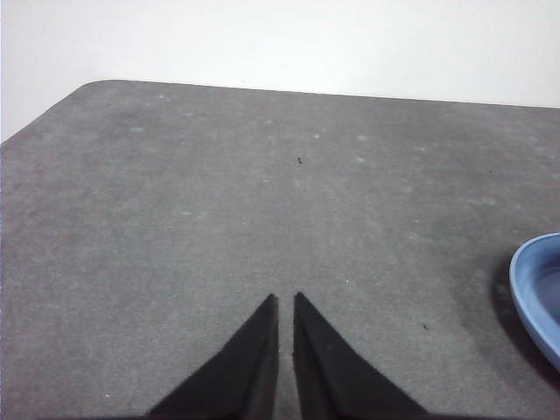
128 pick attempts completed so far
- Depth of the blue plate at pixel column 538, row 293 from the viewer?
- Looks like 30.9 centimetres.
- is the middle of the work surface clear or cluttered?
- clear, just small specks
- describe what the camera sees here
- A mostly bare dark grey surface with a pale background behind it, a blue dish cut off at the right edge, and a dark shadow at the bottom.
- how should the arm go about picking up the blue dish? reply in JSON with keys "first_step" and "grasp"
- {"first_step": "move the camera right to get the whole dish in view", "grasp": "pinch the rim gently and keep it level"}
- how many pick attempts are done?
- 128 pick attempts
